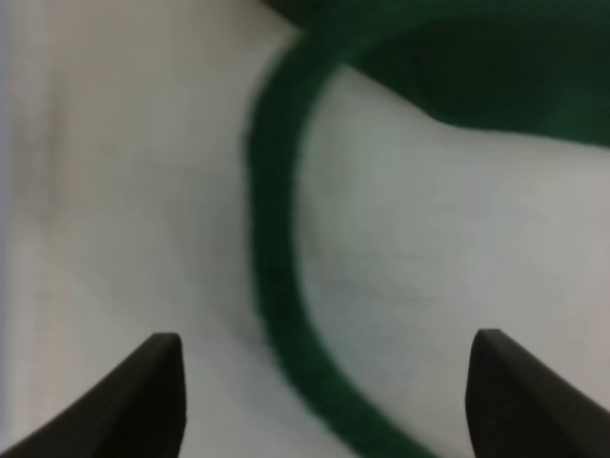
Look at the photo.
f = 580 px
Q1. Give me the depth of the handle at (277, 239). Roughly is fine.
A1. 0.23 meters

Q2. Which is nearer to the camera, would you say: the surface at (25, 125) or the surface at (580, 409)?
A2. the surface at (580, 409)

Q3. At what distance from the camera does the surface at (527, 247) appear? Roughly is fine.
A3. 0.23 meters

Q4. Distance of the surface at (82, 200) from the lens? Roughly is fine.
A4. 0.23 meters

Q5. What distance separates the surface at (432, 284) from the camera? Roughly is fine.
A5. 0.24 meters

